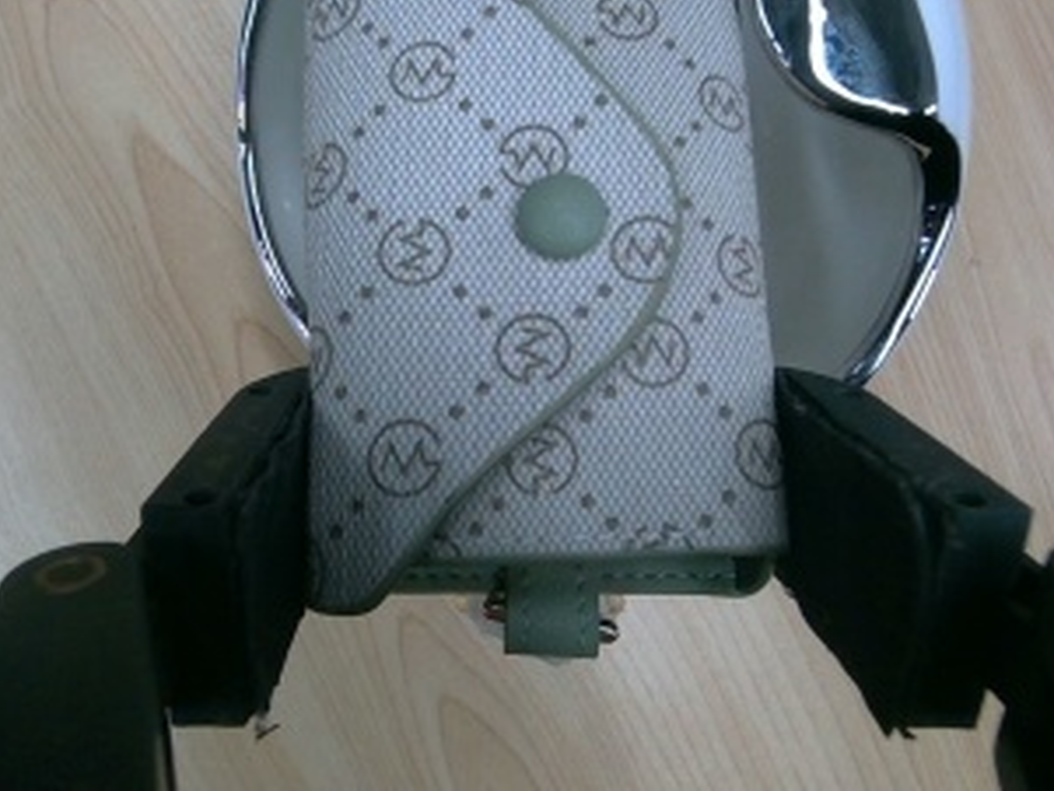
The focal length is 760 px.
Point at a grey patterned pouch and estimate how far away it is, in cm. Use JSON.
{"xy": [548, 467], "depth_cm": 8.4}
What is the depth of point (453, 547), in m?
0.083
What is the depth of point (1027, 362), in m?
0.250
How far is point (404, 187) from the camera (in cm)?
8.6
